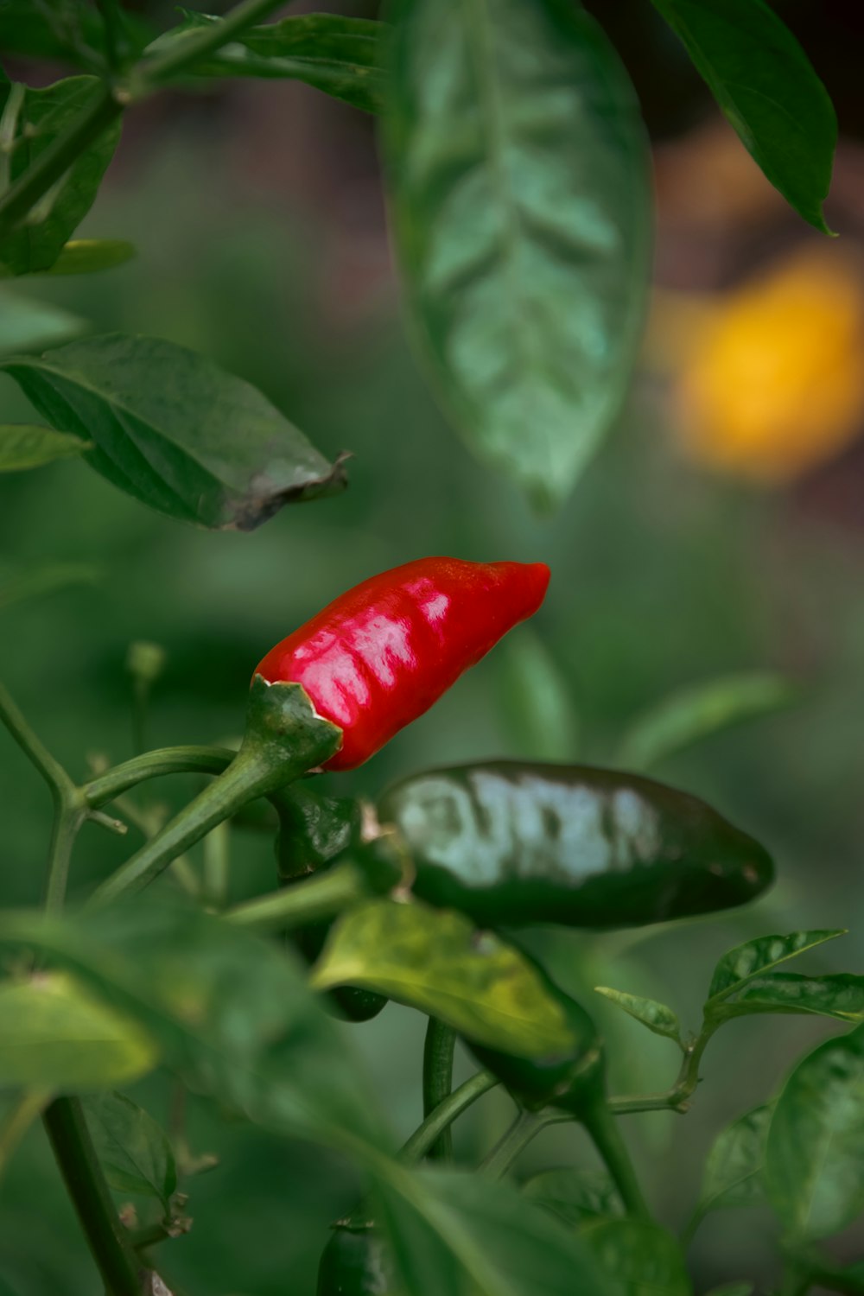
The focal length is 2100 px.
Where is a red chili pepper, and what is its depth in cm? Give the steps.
Location: (402, 644)
Endpoints: (311, 696), (544, 564)
Size in pixels = sqrt((544 - 311)^2 + (696 - 564)^2) = 268 px
Actual size: about 4.1 cm
Distance from the camera = focal length * actual size / size in pixels = 2100 * 4.1 / 268 = 32.1 cm
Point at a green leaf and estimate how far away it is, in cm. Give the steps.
Location: (446, 975)
Endpoints: (334, 925), (568, 1029)
Size in pixels = sqrt((568 - 334)^2 + (1029 - 925)^2) = 256 px
Actual size: about 2.9 cm
Distance from the camera = focal length * actual size / size in pixels = 2100 * 2.9 / 256 = 23.8 cm
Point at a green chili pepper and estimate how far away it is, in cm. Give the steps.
Location: (568, 847)
Endpoints: (383, 819), (771, 870)
Size in pixels = sqrt((771 - 383)^2 + (870 - 819)^2) = 391 px
Actual size: about 5.1 cm
Distance from the camera = focal length * actual size / size in pixels = 2100 * 5.1 / 391 = 27.4 cm
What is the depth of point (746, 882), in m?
0.288
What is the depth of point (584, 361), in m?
0.227
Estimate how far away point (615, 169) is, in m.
0.231
